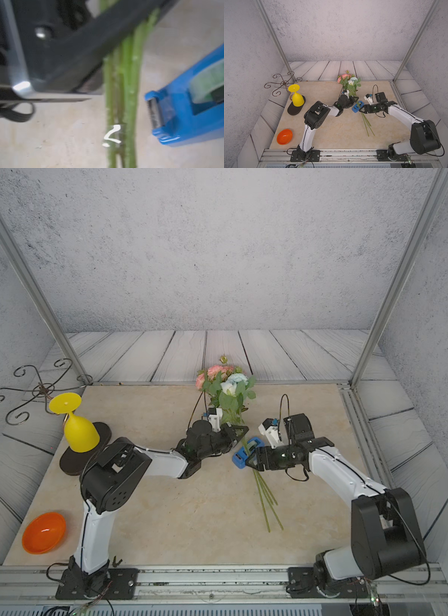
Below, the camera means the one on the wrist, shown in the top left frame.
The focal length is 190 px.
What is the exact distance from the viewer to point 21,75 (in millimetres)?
82

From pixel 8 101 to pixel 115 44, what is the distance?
0.057 metres

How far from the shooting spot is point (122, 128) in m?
0.087

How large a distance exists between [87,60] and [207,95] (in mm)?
85

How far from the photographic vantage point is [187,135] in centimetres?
13.8

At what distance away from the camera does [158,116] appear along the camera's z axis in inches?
6.05

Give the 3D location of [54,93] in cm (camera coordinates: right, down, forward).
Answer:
(-2.6, 0.4, 8.9)

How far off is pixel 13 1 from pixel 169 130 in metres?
0.123

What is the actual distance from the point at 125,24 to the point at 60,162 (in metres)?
0.255

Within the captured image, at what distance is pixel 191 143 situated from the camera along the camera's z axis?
16.8cm

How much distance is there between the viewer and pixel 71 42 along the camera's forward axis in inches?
3.15

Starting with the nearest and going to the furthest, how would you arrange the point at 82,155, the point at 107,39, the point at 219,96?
the point at 107,39
the point at 219,96
the point at 82,155

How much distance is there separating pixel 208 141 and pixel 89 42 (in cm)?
14.0

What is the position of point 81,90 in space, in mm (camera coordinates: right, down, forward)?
(-16, 4, 103)

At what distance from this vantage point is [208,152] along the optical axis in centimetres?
16.0

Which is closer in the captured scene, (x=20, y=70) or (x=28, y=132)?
(x=20, y=70)

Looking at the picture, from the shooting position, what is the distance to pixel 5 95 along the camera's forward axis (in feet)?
0.302

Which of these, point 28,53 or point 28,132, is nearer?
point 28,53

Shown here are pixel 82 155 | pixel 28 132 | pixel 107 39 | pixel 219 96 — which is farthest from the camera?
pixel 28 132

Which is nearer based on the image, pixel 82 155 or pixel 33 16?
pixel 33 16

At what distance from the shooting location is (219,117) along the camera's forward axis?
0.399ft

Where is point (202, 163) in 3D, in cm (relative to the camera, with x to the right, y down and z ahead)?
(8.1, 6.7, 16.0)

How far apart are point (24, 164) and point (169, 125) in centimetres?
29.6
